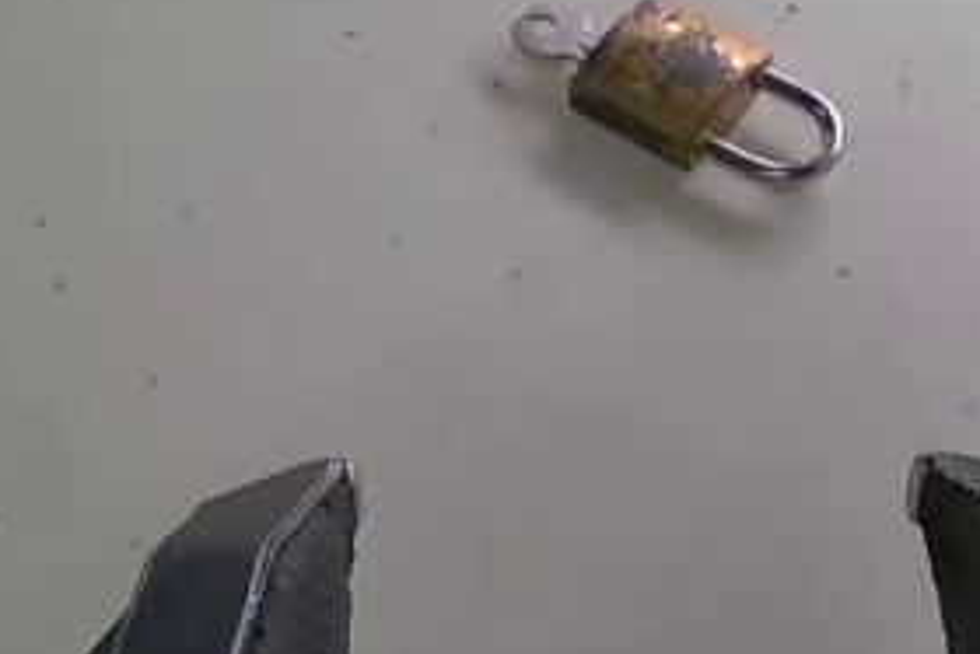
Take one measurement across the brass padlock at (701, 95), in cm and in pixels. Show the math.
Real span ≈ 5.9 cm
Endpoints: (528, 9), (835, 163)
Apparent span = √((835 − 528)² + (163 − 9)²) = 343 px
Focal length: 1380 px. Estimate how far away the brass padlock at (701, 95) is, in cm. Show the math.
Depth = focal length × real span ÷ apparent span = 1380 × 5.9 ÷ 343 = 23.7 cm
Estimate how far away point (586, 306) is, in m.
0.209
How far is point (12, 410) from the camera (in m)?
0.197
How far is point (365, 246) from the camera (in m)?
0.213
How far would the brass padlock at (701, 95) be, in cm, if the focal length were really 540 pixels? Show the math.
Depth = focal length × real span ÷ apparent span = 540 × 5.9 ÷ 343 = 9.3 cm
